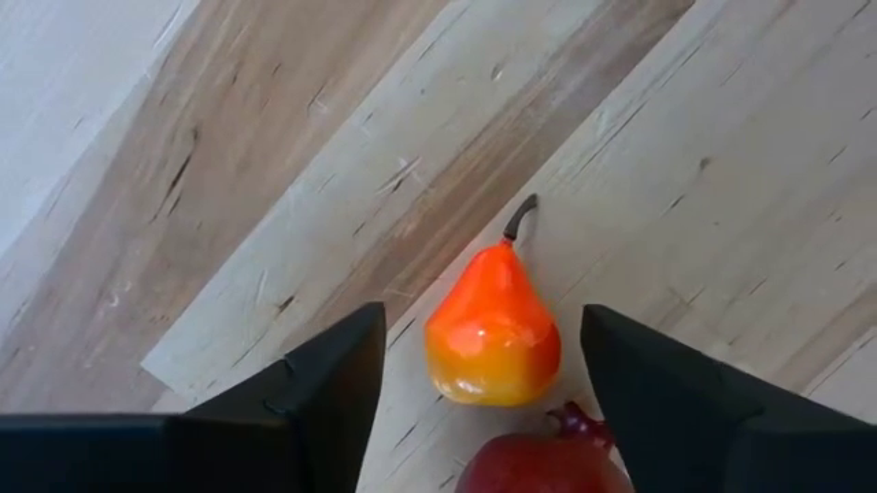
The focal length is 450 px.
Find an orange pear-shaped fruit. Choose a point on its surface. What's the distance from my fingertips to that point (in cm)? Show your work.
Where the fingertips would meet: at (482, 327), depth ≈ 11.0 cm
Orange pear-shaped fruit: at (491, 329), depth ≈ 9.1 cm
Forward = object depth - fingertip depth = 9.1 - 11.0 = -1.9 cm
Right of the fingertips ≈ 0.0 cm
Down from the fingertips ≈ -0.3 cm
Straight-line distance = √(forward² + right² + down²) = √((-1.9)² + 0.0² + (-0.3)²) = 1.9 cm
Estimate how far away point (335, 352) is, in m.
0.076
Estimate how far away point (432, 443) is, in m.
0.126
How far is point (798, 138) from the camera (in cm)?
11.2
